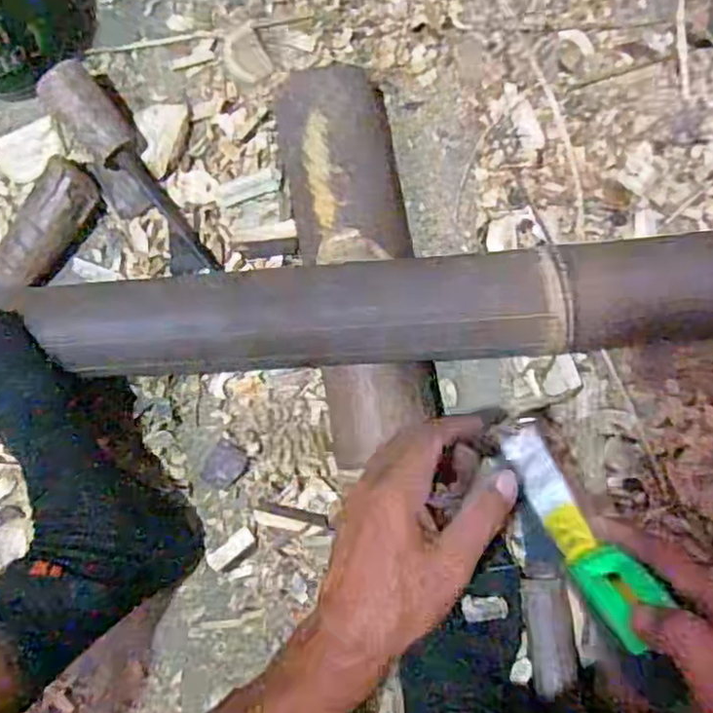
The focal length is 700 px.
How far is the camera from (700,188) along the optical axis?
54.8 centimetres

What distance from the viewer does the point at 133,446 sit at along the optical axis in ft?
1.789

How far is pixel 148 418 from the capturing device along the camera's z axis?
0.550m

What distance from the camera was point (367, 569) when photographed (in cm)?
39.2

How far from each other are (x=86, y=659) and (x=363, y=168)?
0.457 meters

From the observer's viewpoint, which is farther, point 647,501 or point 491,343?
point 647,501

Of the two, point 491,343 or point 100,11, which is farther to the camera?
point 100,11

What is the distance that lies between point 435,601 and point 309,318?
0.208 metres

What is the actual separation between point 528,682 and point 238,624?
0.224 m

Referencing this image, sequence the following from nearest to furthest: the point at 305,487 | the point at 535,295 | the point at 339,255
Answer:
the point at 535,295
the point at 339,255
the point at 305,487

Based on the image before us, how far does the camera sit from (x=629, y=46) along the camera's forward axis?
557mm

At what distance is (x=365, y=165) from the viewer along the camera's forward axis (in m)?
0.515

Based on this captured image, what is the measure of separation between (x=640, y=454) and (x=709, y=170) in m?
0.218

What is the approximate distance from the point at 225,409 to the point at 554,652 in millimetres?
305

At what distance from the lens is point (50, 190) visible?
53.2 cm

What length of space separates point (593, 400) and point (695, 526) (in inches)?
4.65

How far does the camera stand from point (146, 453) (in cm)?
55.0

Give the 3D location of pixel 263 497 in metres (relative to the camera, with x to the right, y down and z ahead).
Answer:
(-0.075, 0.112, 0.557)

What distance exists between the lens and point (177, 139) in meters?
0.556

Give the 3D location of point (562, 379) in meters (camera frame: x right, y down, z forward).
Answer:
(0.154, 0.017, 0.547)

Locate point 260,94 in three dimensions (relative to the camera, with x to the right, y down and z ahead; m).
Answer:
(-0.077, -0.209, 0.554)

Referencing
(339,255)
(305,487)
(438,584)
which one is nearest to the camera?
(438,584)
